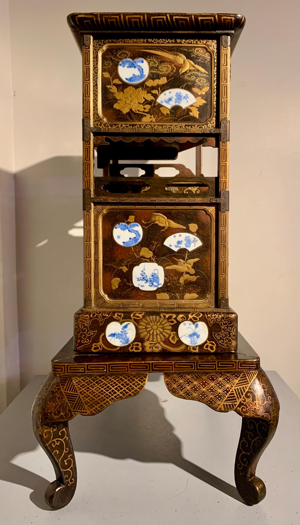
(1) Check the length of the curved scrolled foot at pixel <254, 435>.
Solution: 185 millimeters.
